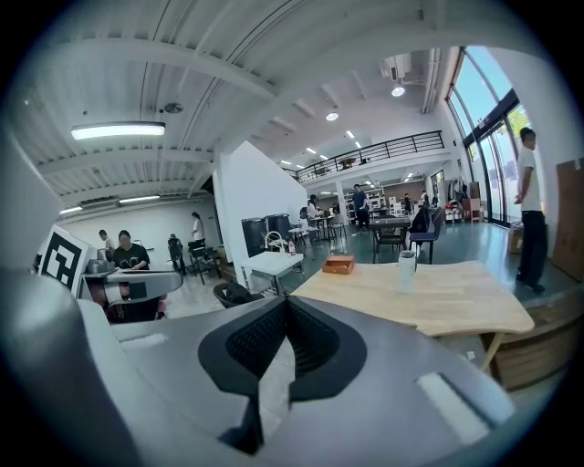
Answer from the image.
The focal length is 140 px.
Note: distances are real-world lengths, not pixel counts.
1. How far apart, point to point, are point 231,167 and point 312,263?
About 237.6 centimeters.
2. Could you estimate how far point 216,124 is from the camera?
About 165.7 centimeters.
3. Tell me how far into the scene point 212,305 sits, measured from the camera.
About 200.6 centimeters.
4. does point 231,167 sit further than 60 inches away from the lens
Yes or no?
Yes.
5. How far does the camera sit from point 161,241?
About 370.3 centimeters.
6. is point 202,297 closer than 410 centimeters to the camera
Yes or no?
Yes.
